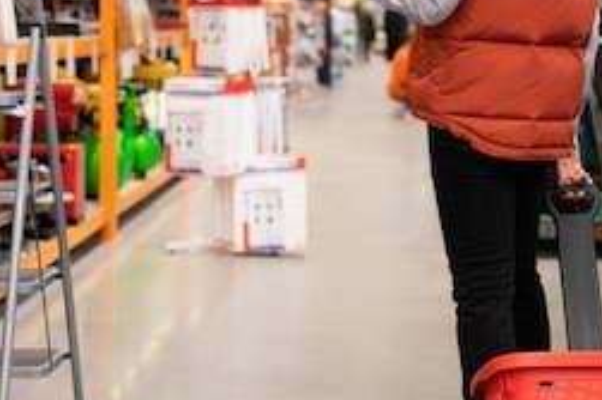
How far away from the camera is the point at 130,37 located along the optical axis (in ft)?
23.8

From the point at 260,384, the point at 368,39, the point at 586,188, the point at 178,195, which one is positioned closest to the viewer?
the point at 586,188

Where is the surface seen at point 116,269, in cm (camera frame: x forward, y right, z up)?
(624, -79, -30)

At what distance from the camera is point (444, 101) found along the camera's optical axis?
288cm

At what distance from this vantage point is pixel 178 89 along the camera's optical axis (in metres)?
6.59

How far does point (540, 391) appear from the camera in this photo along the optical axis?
261 cm

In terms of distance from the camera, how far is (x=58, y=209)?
3556mm

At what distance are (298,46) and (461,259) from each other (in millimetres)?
19044

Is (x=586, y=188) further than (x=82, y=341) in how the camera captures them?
No

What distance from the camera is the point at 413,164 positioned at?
10768 mm

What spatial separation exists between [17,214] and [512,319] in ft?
3.81

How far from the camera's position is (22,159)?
334 centimetres

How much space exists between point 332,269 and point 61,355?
108 inches

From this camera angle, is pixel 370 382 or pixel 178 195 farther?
pixel 178 195

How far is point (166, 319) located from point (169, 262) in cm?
123

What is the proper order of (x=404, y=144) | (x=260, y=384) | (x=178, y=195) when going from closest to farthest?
(x=260, y=384) → (x=178, y=195) → (x=404, y=144)

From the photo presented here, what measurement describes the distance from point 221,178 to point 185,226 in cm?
90

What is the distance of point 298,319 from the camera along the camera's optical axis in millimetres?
5246

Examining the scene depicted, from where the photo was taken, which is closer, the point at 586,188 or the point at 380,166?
the point at 586,188

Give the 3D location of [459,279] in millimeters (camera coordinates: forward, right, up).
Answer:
(2989, 333, -167)

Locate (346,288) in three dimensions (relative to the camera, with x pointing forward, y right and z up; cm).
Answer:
(582, 19, -36)

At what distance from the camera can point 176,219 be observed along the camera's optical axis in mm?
7885

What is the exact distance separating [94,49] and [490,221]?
396cm
